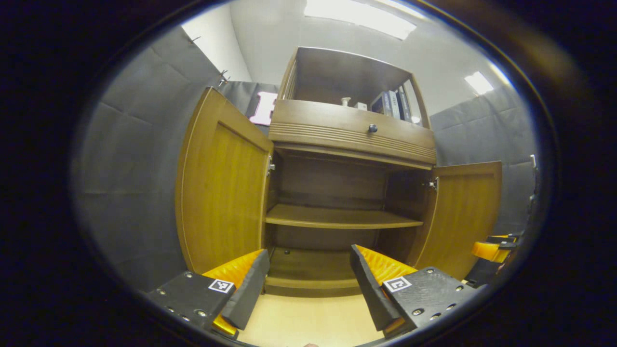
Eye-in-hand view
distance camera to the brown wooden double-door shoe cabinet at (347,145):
23.5 centimetres.
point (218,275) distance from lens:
7.0 centimetres.
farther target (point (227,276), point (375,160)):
Point (375,160).
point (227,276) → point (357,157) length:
25.0 centimetres.
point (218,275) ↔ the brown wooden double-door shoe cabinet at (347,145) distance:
24.6 centimetres.
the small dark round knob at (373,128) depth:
23.3 centimetres.
